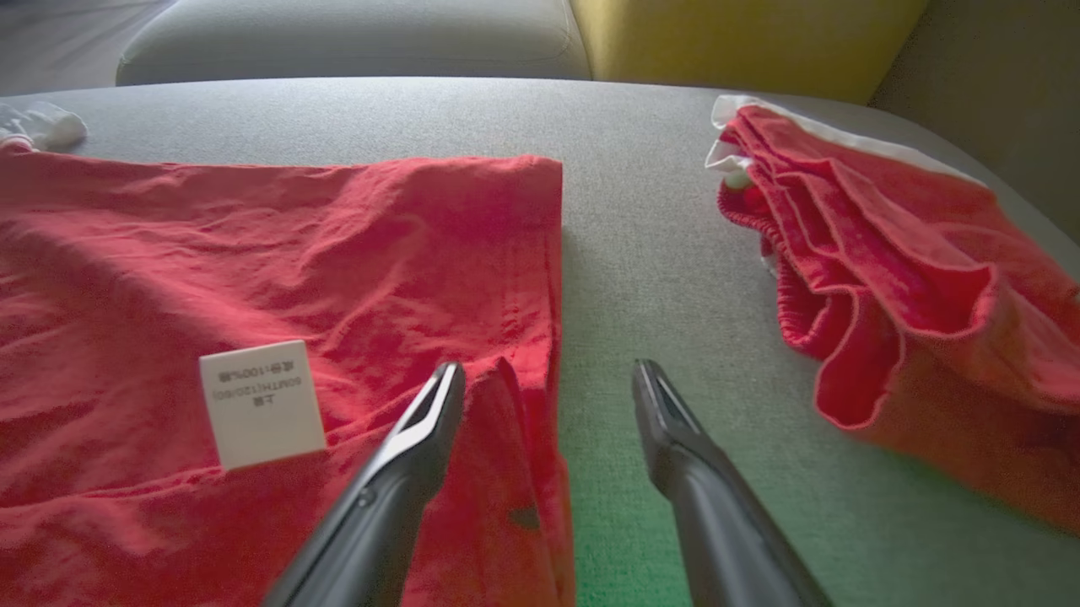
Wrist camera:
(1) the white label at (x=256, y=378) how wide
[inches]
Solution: Close to 1.1 in.
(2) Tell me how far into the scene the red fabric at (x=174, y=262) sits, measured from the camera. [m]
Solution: That's 0.165 m.
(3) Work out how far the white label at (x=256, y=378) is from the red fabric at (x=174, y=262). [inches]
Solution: Roughly 3.7 in.
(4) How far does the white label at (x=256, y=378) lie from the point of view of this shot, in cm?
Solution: About 11.3 cm from the camera.
